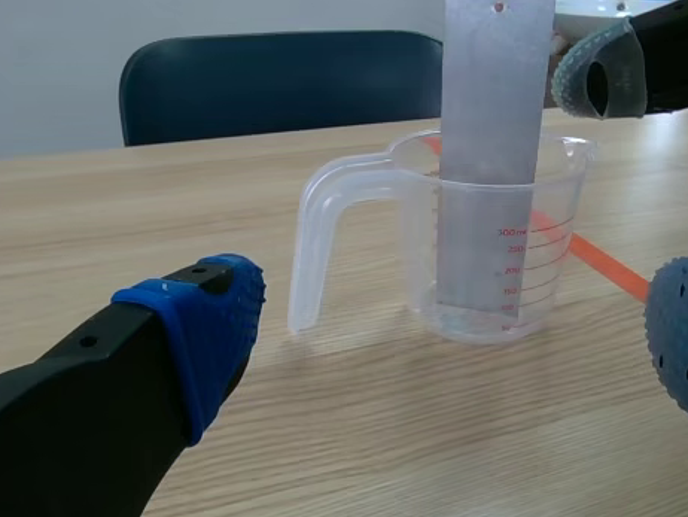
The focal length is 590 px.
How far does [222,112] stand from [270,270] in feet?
1.431

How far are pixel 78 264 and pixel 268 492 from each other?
22.7 centimetres

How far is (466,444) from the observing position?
0.221 m

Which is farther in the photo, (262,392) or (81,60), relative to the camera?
(81,60)

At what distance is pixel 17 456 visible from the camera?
70mm

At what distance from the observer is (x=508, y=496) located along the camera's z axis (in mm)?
197

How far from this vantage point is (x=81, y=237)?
1.328ft

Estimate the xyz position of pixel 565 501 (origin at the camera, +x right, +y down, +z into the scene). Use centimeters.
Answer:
(7.7, 8.5, 19.4)

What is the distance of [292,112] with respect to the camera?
77.1 centimetres

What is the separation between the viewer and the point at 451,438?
0.735ft

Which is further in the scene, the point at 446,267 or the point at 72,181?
the point at 72,181

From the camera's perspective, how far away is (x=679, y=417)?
0.227 meters

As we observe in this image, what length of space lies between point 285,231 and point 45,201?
197mm

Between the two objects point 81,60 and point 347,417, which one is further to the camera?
point 81,60

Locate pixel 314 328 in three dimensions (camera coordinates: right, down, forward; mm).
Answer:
(-14, 36, 298)

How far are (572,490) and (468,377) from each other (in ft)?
0.233

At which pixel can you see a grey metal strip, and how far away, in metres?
[492,118], 0.233 metres

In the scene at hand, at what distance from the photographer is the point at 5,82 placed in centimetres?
92.5

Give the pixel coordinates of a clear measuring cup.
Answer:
(492,258)
